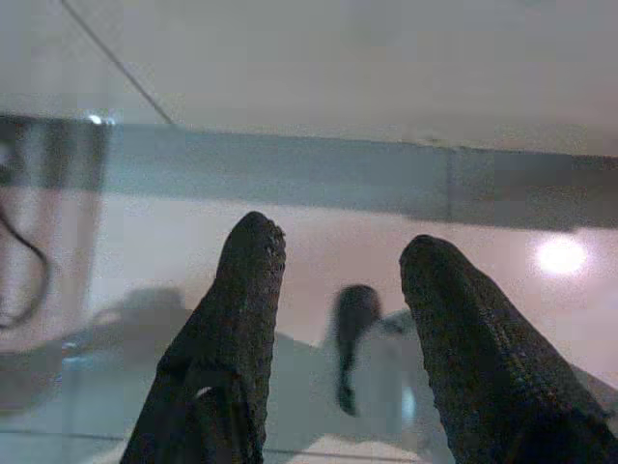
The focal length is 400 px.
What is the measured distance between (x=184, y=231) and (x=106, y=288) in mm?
157

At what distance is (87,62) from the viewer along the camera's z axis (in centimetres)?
41.3

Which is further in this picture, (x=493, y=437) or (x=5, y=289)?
(x=5, y=289)

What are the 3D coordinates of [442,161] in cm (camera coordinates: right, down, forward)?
(21.7, -11.8, 64.9)

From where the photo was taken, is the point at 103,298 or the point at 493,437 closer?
the point at 493,437

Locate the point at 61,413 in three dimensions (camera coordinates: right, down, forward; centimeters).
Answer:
(-40.1, 28.7, 62.1)

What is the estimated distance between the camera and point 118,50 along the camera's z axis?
0.39 meters

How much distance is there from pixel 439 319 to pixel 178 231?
61.3 centimetres

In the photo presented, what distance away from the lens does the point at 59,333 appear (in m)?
0.63

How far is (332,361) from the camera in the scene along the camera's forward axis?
0.62 m

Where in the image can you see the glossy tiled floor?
[386,58]

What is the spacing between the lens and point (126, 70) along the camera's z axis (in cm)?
42.8

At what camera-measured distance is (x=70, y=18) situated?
34.1cm

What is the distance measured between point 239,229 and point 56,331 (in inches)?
26.97

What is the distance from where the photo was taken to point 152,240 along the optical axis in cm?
64.1

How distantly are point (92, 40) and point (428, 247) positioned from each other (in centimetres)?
41.3

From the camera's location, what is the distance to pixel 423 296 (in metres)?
0.09

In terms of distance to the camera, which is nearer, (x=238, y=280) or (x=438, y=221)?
(x=238, y=280)
